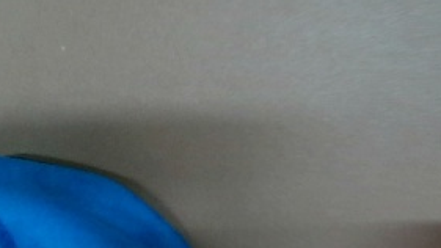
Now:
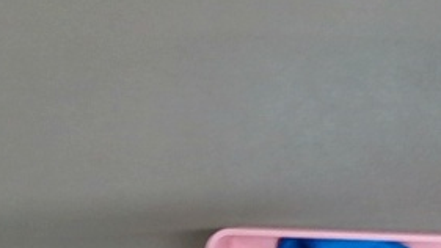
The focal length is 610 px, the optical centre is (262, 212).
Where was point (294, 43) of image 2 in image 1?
out of view
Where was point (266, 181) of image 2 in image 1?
out of view
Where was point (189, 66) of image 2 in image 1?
out of view
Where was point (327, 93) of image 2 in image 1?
out of view
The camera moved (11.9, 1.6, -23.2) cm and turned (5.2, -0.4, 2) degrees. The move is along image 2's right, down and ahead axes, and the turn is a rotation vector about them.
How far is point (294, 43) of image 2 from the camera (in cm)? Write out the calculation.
In image 1: out of view, so can't triangulate
Estimated depth ~ 46.6 cm
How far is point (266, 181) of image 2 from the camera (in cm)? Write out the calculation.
In image 1: out of view, so can't triangulate
Estimated depth ~ 47.7 cm
